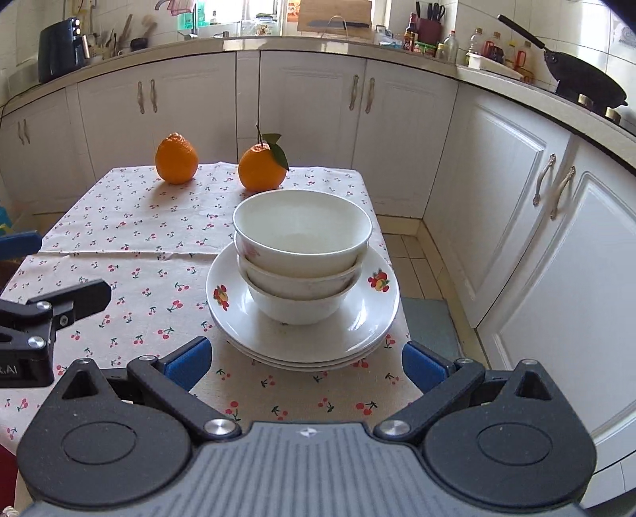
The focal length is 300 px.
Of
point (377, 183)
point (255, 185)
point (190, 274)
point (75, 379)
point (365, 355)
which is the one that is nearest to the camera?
point (75, 379)

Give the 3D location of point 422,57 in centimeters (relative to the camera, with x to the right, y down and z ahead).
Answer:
(40.5, -76.3, 78.8)

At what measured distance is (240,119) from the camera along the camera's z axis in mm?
1009

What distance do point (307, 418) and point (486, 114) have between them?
1001 millimetres

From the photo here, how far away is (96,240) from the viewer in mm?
365

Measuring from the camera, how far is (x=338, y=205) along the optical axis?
0.265 meters

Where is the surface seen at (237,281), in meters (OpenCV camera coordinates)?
(-0.074, 0.008, 0.302)

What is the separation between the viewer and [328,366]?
0.733 ft

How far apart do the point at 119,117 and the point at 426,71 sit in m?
1.245

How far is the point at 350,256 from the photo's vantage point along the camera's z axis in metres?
0.204

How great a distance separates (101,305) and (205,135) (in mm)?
1111

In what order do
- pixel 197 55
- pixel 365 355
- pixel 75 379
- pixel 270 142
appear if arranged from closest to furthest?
pixel 75 379
pixel 365 355
pixel 270 142
pixel 197 55

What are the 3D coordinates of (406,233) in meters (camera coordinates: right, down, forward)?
(0.475, -0.194, 1.373)

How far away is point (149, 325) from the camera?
272 millimetres

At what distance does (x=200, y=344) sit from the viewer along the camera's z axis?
121mm

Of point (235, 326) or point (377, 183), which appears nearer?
point (235, 326)

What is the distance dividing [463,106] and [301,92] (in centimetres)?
61.0

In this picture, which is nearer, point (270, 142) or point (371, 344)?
point (371, 344)

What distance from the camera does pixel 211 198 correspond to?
1.520 feet

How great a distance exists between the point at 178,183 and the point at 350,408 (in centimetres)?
46.9

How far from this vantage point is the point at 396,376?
10.10 inches

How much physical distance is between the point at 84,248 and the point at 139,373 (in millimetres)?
398

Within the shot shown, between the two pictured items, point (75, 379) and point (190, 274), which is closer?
point (75, 379)
